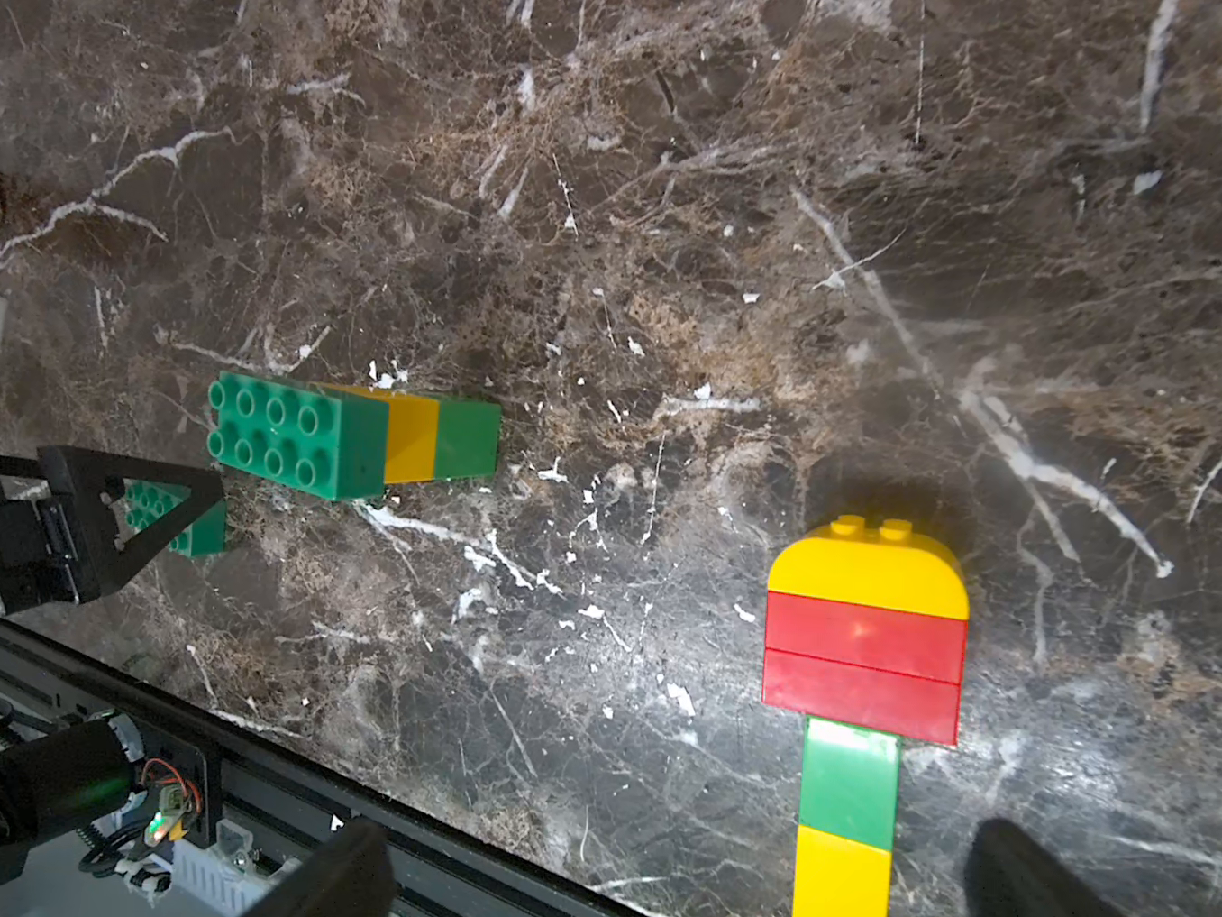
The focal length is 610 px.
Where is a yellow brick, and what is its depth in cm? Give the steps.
Pixel: (840, 866)
Endpoints: (795, 888), (889, 897)
Size in the image = √((889 - 795)² + (897 - 888)²) = 94 px
True size ≈ 3.2 cm
Depth = focal length · true size / size in the image = 610 · 3.2 / 94 = 20.8 cm
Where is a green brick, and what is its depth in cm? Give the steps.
Pixel: (299, 435)
Endpoints: (289, 486), (305, 385)
Size in the image = √((305 - 289)² + (486 - 385)²) = 102 px
True size ≈ 3.3 cm
Depth = focal length · true size / size in the image = 610 · 3.3 / 102 = 19.7 cm
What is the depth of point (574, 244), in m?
0.264
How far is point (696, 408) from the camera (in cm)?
24.9
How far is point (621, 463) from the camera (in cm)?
26.5
